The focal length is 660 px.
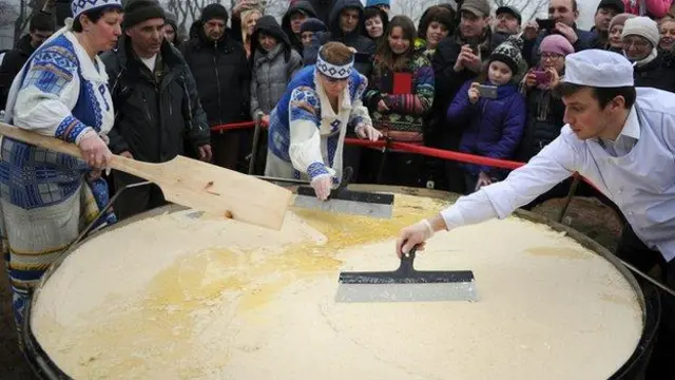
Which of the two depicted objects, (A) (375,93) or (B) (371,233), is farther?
(A) (375,93)

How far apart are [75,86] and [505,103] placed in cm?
247

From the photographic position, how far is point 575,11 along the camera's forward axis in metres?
4.63

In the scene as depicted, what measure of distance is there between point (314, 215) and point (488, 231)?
79 centimetres

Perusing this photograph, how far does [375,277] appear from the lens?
7.57 ft

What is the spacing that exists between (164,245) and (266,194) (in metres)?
0.47

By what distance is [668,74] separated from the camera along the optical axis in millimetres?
3756

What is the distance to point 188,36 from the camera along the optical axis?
18.6 feet

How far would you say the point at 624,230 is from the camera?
114 inches

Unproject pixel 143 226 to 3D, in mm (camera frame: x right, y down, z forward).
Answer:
(-845, 159, 2871)

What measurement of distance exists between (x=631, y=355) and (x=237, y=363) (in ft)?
3.75

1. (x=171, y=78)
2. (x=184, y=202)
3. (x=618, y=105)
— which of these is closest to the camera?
(x=618, y=105)

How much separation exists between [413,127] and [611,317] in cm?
231

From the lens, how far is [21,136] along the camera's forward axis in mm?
2584

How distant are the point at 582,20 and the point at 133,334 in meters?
4.26

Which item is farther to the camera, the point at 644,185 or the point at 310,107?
the point at 310,107

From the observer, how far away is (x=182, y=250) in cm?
262

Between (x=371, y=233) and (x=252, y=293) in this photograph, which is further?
(x=371, y=233)

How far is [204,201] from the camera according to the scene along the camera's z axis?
2.61 meters

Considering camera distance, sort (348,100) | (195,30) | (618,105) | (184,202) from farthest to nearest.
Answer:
(195,30), (348,100), (184,202), (618,105)

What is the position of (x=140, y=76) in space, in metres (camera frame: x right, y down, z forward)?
(-1.12, -0.65, 3.76)

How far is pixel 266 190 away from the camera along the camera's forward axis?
8.54 ft

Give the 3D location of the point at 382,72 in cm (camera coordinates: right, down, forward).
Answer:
(29, -77, 430)
